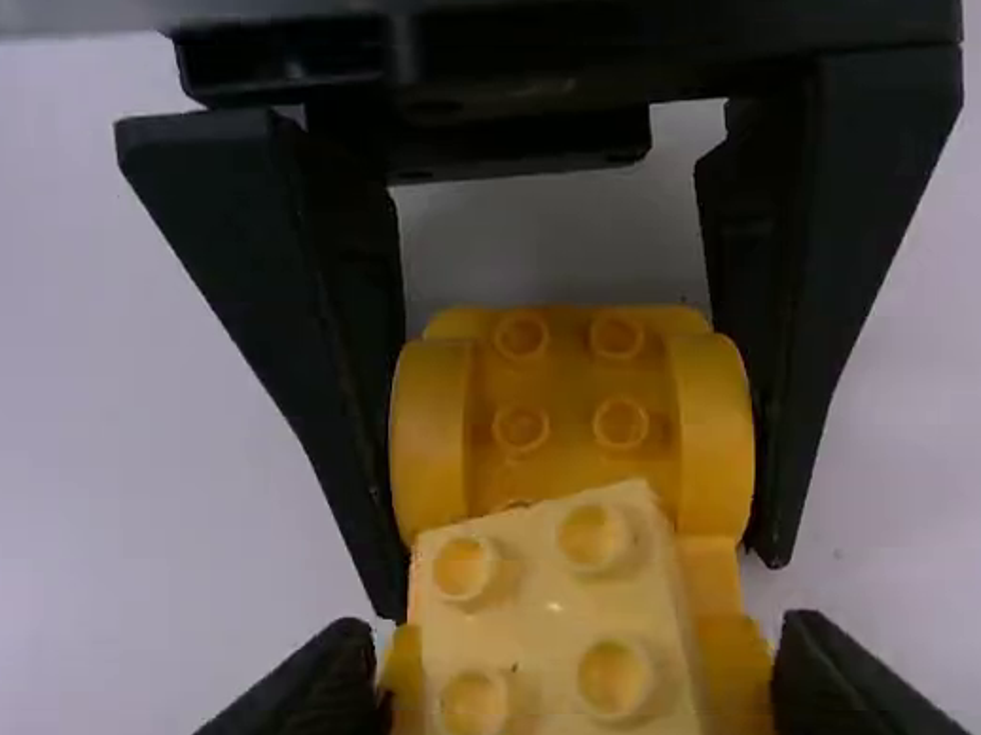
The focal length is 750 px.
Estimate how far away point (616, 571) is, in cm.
9.3
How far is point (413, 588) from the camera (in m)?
0.099
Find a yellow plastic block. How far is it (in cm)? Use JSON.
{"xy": [521, 406], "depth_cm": 10.5}
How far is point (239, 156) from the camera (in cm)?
8.3
